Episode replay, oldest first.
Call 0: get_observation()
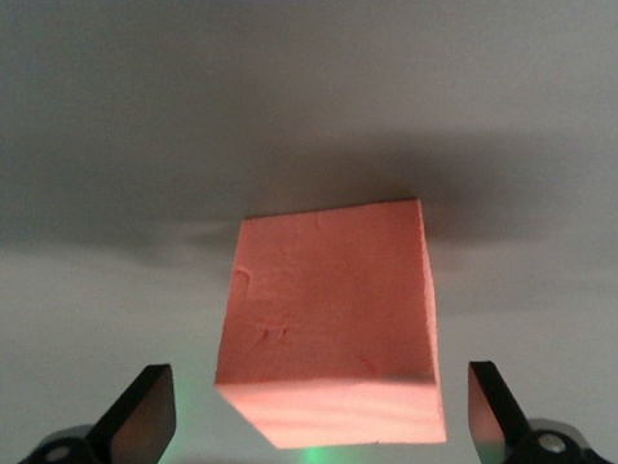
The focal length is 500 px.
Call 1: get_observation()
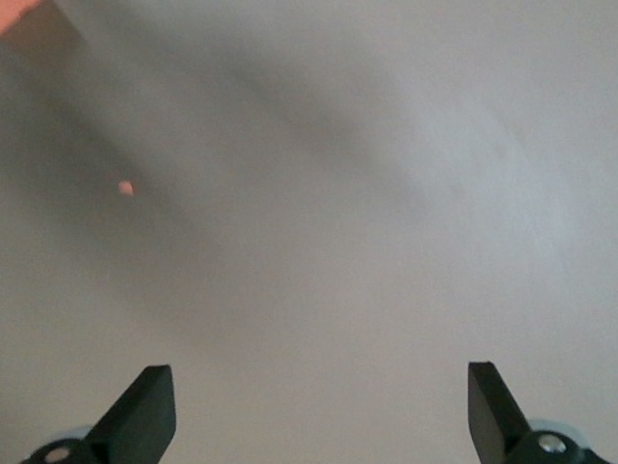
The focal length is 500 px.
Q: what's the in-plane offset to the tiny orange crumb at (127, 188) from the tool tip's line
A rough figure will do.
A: left by 182 mm, up by 30 mm
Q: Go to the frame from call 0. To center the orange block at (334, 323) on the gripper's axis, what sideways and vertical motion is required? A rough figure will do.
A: right by 5 mm, up by 26 mm
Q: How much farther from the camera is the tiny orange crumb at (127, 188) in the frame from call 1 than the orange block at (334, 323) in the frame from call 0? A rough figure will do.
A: 291 mm
